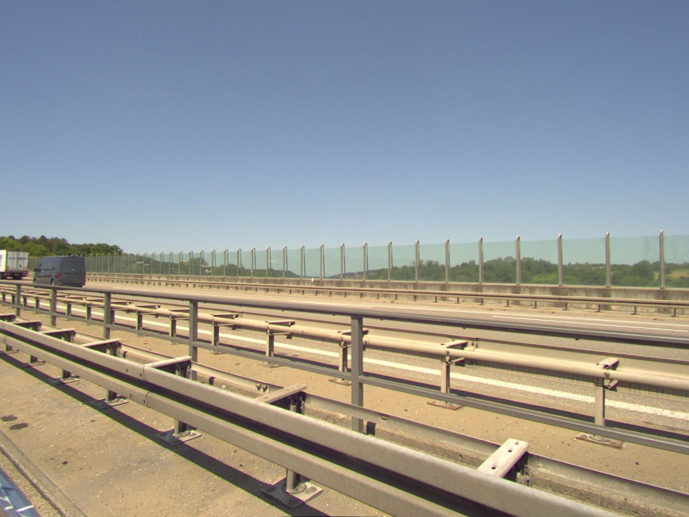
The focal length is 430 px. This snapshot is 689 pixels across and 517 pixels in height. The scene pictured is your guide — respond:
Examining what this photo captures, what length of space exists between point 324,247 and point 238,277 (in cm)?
1020

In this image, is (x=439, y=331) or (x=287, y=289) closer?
(x=439, y=331)

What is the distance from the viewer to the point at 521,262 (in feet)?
74.1

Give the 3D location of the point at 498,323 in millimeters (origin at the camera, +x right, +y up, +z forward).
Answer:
(4938, -2047, 14024)

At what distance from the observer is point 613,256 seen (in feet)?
65.5

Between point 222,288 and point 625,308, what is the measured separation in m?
30.6

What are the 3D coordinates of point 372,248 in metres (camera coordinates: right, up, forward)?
(1.84, 0.64, 28.61)

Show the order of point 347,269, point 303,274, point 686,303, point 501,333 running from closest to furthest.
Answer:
point 501,333
point 686,303
point 347,269
point 303,274

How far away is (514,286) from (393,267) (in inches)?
297

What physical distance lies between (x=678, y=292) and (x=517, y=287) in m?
6.47

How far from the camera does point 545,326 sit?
1345 cm

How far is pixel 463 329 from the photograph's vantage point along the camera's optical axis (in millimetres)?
11931

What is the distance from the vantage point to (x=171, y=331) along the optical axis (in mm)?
9550

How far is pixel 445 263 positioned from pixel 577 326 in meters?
11.9

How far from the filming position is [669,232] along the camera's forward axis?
1882 cm

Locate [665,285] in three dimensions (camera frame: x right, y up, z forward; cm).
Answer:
(1373, -112, 1888)

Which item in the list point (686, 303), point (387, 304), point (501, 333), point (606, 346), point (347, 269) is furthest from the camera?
point (347, 269)

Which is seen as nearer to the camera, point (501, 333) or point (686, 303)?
point (501, 333)

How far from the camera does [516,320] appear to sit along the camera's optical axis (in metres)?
15.6

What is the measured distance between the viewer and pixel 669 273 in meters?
18.7

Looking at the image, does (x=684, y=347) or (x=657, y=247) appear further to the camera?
(x=657, y=247)

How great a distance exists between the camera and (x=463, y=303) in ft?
77.4

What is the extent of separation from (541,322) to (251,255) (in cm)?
2661
